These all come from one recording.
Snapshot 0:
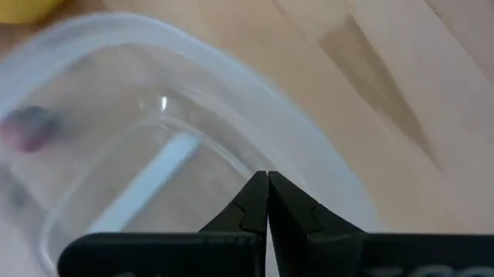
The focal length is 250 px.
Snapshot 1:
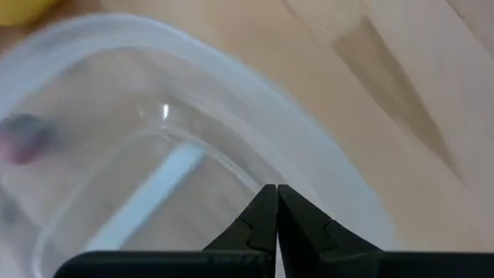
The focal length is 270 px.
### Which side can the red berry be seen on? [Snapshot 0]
left

